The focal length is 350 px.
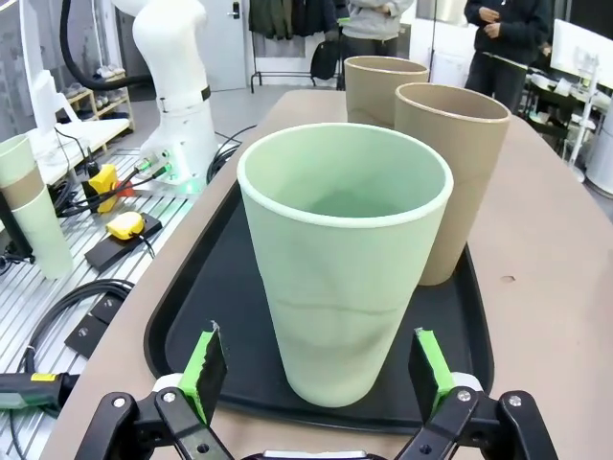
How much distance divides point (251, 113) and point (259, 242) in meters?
3.328

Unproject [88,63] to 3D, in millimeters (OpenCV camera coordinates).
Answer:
(-2314, -1863, 2788)

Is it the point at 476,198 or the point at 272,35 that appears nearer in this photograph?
the point at 476,198

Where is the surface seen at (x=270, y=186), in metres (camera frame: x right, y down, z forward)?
(-0.018, -0.026, 0.164)

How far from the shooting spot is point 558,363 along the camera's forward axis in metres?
0.224

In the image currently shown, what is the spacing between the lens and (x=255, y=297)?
0.289 meters

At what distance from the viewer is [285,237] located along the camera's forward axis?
0.383 feet

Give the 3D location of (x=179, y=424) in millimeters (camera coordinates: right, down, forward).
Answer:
(-35, 50, 81)

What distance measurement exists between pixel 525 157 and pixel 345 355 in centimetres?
55.5

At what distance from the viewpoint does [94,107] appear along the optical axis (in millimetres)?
2494

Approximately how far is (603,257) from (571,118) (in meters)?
2.692

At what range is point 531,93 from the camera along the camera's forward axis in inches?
81.60

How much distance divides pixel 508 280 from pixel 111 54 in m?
4.037

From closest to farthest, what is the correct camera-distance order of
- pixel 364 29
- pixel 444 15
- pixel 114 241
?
pixel 114 241 < pixel 364 29 < pixel 444 15

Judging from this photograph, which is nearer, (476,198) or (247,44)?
(476,198)

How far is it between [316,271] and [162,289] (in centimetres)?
22.3

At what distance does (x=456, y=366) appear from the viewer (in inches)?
9.05

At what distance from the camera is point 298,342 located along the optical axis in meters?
0.166

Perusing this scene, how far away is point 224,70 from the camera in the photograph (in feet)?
12.448

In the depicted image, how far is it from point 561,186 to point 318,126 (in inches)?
19.49

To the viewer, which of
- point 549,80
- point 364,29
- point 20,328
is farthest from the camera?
point 549,80

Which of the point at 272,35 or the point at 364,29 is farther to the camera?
the point at 272,35

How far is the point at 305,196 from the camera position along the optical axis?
0.187 m
